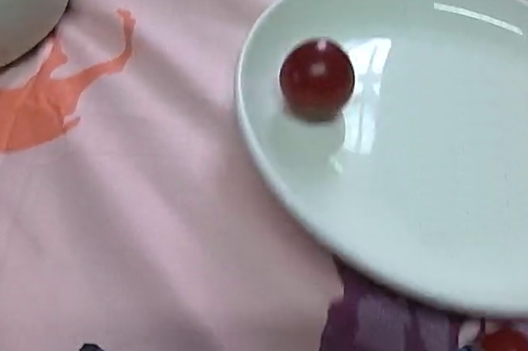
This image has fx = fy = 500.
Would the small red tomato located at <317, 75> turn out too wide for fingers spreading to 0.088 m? no
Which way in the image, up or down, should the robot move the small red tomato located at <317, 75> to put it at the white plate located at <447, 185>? down
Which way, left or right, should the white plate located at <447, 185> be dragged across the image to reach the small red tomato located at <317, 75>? left
